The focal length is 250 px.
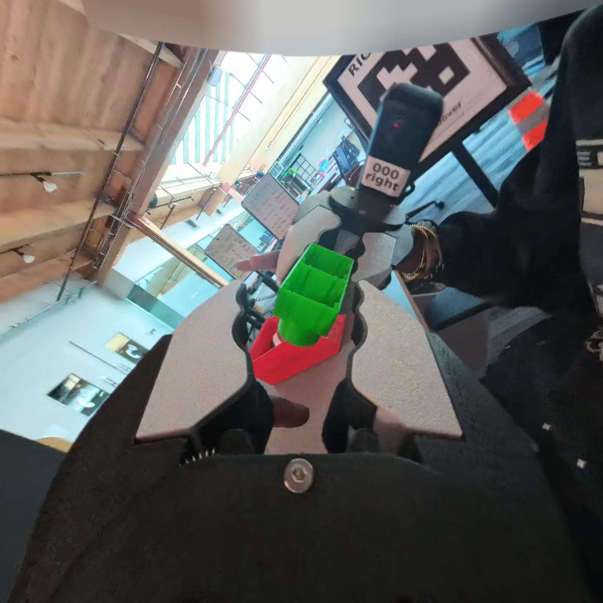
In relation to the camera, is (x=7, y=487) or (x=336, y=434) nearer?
(x=336, y=434)

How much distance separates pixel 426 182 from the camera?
2809 mm

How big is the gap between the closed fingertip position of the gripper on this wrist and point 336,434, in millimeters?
301

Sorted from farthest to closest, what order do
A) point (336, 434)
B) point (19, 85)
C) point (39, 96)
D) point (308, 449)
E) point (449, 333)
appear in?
point (39, 96) > point (19, 85) > point (449, 333) > point (308, 449) > point (336, 434)

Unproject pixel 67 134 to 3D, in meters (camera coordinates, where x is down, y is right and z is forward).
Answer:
(-1.852, -2.595, 2.807)

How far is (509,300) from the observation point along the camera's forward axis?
32.1 cm

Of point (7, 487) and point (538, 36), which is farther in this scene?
point (538, 36)

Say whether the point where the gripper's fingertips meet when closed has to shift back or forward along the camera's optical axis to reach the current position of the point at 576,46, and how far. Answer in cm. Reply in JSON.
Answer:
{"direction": "forward", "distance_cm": 3.6}

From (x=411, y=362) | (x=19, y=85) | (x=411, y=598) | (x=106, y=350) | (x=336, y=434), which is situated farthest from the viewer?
(x=106, y=350)

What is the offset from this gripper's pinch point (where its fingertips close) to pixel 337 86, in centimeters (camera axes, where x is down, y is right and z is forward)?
(-46.2, 7.9, 41.2)

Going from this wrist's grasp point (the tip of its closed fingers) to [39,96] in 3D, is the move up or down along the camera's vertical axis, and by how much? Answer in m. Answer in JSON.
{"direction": "up", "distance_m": 1.985}

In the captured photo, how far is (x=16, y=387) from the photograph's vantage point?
356.6 centimetres

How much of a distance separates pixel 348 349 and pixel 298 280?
15.83 inches

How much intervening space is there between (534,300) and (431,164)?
14.07 inches

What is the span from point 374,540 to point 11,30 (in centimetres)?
369.8

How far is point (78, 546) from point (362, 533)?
0.05 meters

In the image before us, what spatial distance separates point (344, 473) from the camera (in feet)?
0.16

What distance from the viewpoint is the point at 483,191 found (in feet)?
1.98

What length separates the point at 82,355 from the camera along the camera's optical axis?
4354 mm

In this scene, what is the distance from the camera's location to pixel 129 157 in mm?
3956

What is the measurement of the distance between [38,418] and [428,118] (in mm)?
5339

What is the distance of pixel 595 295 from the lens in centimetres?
21.6

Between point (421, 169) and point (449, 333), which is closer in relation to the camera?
point (421, 169)

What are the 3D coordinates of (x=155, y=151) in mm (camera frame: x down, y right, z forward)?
(-2334, -2275, 3945)

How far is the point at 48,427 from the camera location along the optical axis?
11.624 ft

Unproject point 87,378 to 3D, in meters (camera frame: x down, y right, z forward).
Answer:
(1.284, -3.550, 4.196)

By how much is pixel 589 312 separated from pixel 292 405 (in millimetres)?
304
